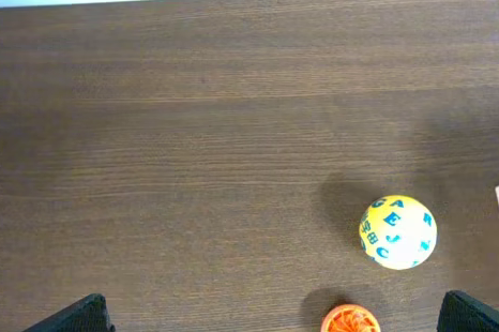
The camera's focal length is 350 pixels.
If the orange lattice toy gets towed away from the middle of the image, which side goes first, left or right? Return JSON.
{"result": "right"}

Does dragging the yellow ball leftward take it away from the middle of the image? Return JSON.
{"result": "no"}

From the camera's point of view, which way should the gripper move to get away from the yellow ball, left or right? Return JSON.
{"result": "left"}

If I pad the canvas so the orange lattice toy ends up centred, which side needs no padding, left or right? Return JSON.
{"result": "left"}

